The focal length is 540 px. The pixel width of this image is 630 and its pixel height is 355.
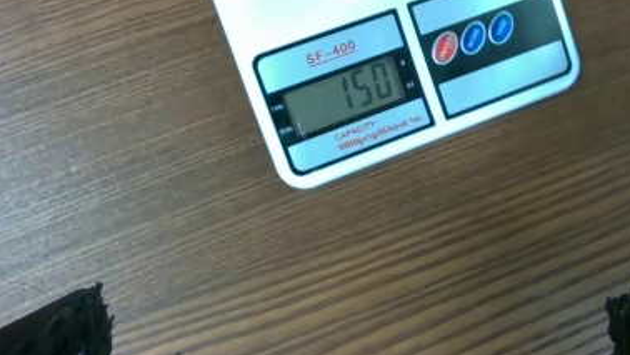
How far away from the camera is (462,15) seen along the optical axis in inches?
9.27

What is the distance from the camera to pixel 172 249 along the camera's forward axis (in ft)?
0.836

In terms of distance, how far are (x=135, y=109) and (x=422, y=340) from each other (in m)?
0.171

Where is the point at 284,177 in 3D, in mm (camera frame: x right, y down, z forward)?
(-13, 0, 239)

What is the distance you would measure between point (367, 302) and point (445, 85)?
0.352ft

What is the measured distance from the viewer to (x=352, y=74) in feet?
0.772

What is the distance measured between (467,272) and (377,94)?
9.7 centimetres

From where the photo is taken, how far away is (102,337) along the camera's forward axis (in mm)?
101

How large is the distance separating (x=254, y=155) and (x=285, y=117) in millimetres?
29

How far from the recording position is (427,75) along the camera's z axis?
0.238m

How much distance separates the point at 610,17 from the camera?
0.260 m

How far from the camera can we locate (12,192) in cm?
25.2

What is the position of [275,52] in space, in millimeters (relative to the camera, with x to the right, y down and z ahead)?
(-16, -54, 233)

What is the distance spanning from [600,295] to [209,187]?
0.199 metres

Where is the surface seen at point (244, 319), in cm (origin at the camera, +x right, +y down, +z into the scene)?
(-3.1, 6.4, 25.7)

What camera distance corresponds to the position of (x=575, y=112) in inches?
10.23

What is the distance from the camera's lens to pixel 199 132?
0.834 ft

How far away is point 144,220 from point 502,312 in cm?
17.4
